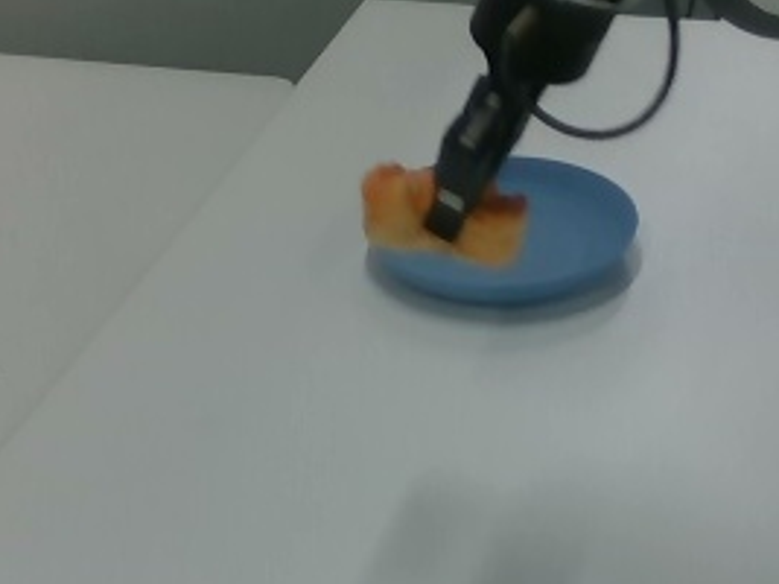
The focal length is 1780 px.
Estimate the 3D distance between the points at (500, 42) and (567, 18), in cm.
4.1
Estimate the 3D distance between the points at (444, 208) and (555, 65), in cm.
12.5
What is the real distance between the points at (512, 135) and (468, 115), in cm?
2.9
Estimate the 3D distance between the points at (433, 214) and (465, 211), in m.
0.022
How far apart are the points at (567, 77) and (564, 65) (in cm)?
1.0
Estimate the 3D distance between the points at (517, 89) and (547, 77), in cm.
1.8
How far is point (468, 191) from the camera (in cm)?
104.2
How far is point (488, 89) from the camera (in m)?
1.007
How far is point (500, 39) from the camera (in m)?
0.989
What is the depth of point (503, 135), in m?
1.038
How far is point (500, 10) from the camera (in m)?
0.983
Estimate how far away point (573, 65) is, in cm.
99.2
